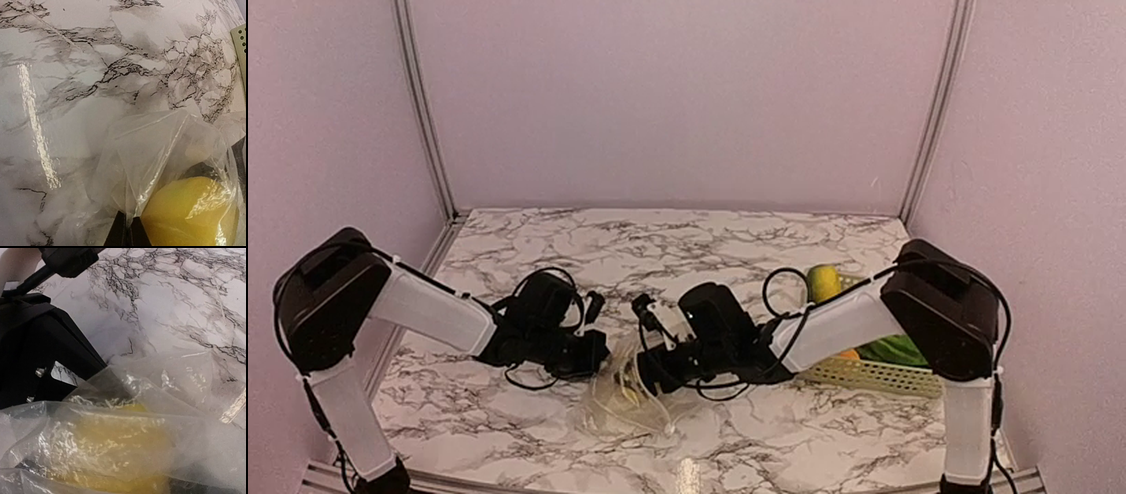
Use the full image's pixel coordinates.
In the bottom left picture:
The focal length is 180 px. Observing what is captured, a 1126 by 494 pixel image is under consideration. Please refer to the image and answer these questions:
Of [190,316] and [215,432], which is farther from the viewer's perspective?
[190,316]

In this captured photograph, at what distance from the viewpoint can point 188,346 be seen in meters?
0.13

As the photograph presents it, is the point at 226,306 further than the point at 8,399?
Yes

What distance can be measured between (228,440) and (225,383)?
1.55 inches

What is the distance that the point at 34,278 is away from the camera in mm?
77

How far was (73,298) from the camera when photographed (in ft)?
0.71

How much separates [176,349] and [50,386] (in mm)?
100

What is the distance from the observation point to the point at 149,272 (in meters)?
0.18

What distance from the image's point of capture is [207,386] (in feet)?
0.38

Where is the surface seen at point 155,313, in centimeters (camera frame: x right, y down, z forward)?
(3.0, -5.2, 15.6)

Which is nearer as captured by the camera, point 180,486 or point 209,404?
point 180,486

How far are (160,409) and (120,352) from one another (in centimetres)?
6.6

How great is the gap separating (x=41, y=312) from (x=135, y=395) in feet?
0.25

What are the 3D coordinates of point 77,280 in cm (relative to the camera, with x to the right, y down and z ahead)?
(-6.5, -13.5, 23.2)

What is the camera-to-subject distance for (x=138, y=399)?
0.11 metres

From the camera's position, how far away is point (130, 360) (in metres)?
0.15

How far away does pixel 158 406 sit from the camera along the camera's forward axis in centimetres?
11.2
